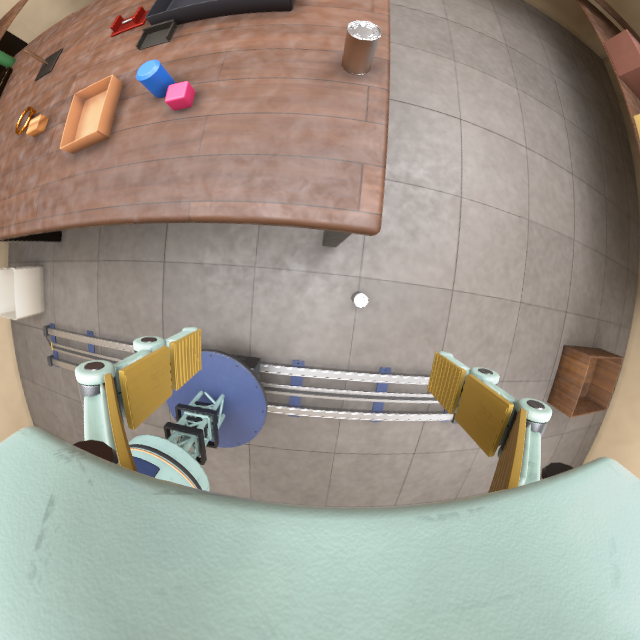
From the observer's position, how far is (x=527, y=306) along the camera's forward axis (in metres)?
1.33

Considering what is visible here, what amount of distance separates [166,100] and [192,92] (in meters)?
0.06

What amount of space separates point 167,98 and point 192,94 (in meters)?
0.06

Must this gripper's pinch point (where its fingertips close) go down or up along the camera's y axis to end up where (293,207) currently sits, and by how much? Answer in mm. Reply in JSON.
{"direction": "up", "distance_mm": 240}

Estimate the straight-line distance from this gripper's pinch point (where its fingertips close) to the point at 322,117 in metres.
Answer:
0.50

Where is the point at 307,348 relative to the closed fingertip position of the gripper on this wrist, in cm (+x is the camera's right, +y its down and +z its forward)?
(-6.0, 10.9, 114.8)

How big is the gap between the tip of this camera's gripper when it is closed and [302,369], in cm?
114.9

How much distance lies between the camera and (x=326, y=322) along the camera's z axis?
4.339 feet

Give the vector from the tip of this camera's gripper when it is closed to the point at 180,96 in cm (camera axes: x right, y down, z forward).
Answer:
(-28.3, -48.7, 18.1)

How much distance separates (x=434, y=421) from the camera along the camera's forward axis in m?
1.45

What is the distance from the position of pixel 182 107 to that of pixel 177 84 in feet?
0.19

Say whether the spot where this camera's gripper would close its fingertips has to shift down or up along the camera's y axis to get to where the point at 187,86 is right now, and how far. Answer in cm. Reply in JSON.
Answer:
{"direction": "up", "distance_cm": 51.6}

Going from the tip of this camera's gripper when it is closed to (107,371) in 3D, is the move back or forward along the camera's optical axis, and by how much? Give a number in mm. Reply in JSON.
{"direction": "back", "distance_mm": 102}

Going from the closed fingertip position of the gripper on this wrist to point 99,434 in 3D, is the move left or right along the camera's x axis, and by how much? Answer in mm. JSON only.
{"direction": "left", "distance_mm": 75}

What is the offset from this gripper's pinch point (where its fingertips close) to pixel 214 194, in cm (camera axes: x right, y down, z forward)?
(-20.5, -27.6, 27.4)

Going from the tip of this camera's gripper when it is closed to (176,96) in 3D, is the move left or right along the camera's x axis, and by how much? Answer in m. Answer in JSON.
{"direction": "left", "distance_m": 0.293}

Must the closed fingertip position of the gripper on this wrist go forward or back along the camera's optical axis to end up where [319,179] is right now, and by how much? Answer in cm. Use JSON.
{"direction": "forward", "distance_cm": 27.5}

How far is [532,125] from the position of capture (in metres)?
1.10

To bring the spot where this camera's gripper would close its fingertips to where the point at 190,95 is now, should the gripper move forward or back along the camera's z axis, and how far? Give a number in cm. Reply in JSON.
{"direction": "forward", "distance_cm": 20.3}

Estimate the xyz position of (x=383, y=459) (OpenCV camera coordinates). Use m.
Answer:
(0.386, 0.847, 1.494)
